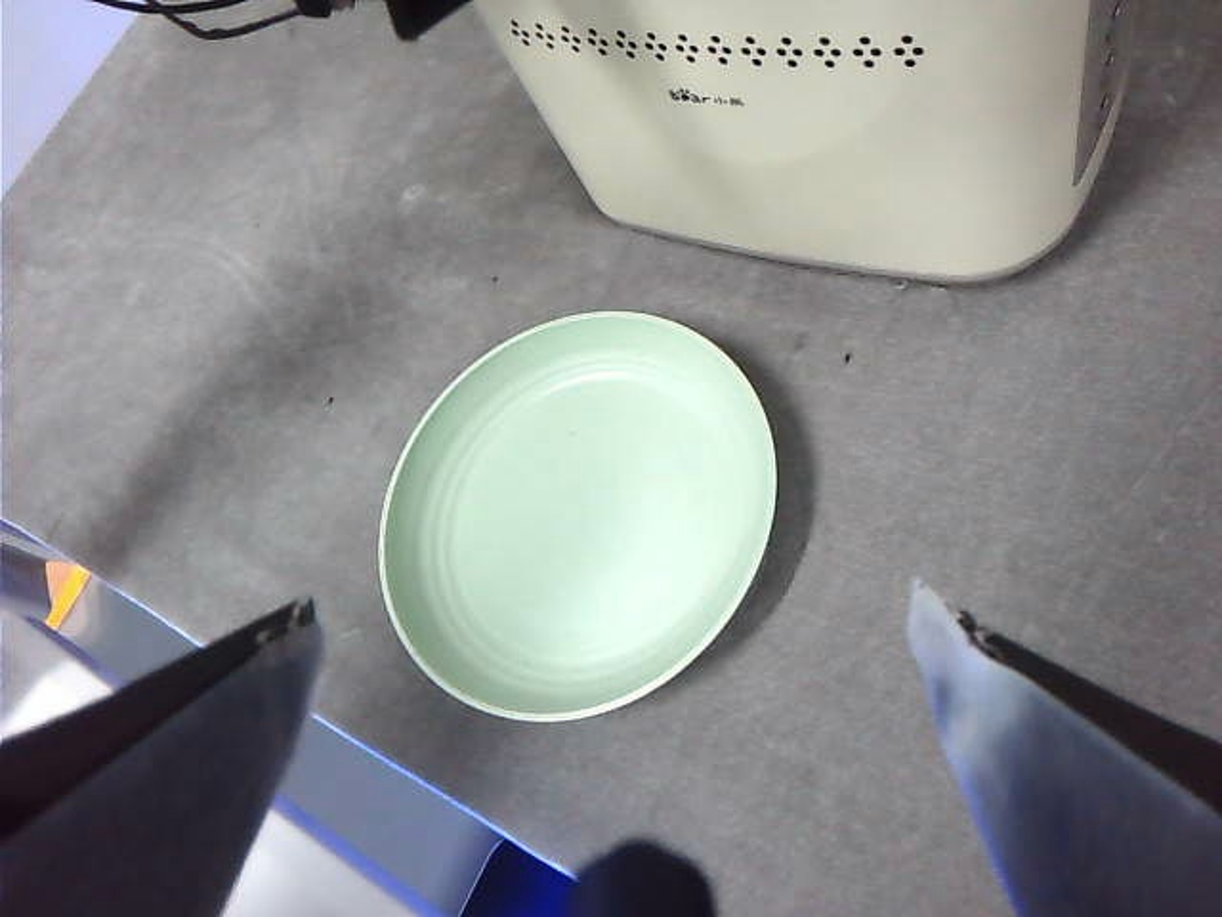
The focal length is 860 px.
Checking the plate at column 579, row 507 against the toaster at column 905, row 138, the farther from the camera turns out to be the plate.
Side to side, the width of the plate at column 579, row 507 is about 19.6 centimeters.
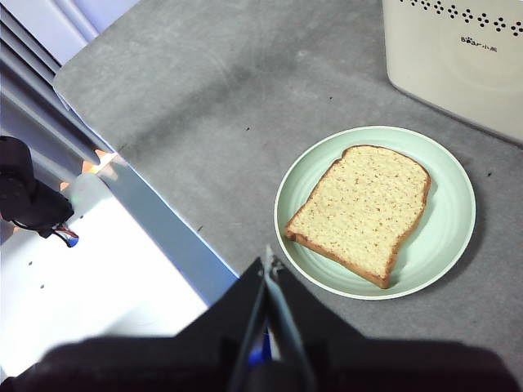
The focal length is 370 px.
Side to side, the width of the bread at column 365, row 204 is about 10.8 centimeters.
